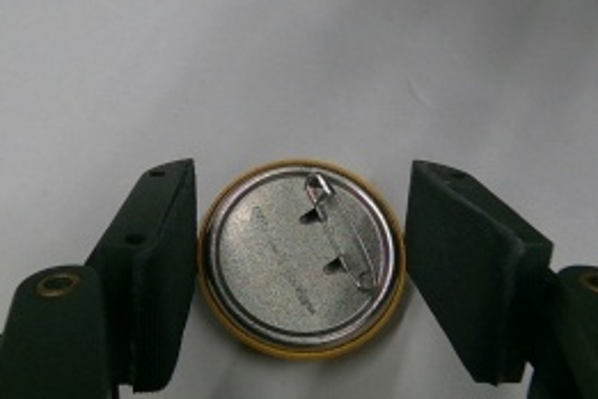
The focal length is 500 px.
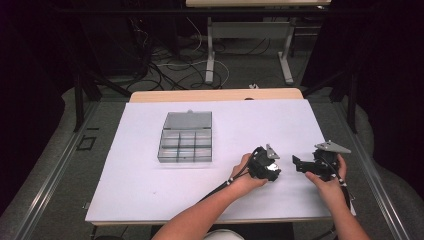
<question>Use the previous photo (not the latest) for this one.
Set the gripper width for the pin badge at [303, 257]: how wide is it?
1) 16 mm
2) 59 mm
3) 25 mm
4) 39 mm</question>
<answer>4) 39 mm</answer>
